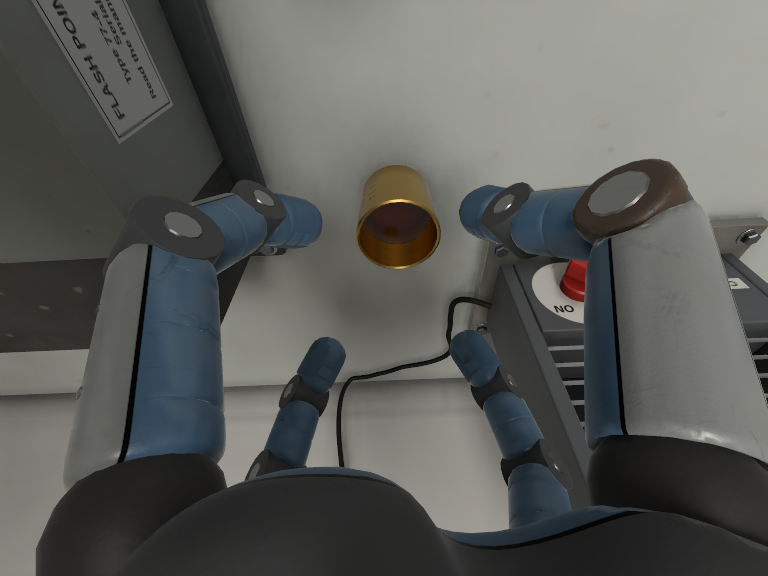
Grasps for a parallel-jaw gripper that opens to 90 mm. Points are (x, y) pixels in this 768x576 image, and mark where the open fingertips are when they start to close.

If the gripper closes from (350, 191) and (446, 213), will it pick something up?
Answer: Yes

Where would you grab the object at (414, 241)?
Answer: [[346, 205], [446, 196]]

